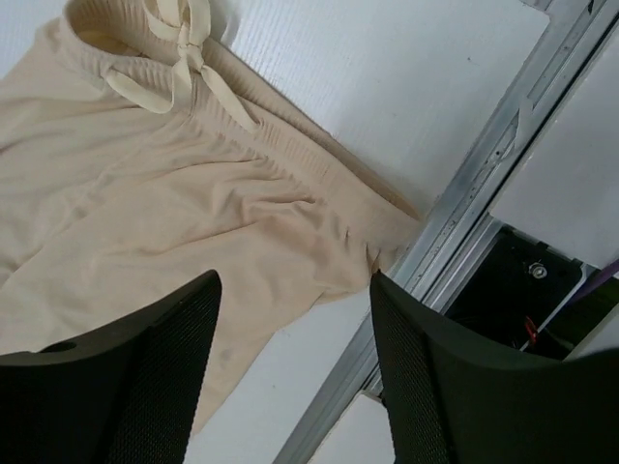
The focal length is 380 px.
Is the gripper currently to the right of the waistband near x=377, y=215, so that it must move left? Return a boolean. False
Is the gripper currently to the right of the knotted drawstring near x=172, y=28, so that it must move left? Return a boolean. True
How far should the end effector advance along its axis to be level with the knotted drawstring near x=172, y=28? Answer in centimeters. 17.9 centimeters
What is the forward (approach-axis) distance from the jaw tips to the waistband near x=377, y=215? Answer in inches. 4.6 inches
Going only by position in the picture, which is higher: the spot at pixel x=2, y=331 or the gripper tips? The gripper tips
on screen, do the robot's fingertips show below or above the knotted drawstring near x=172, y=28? Below
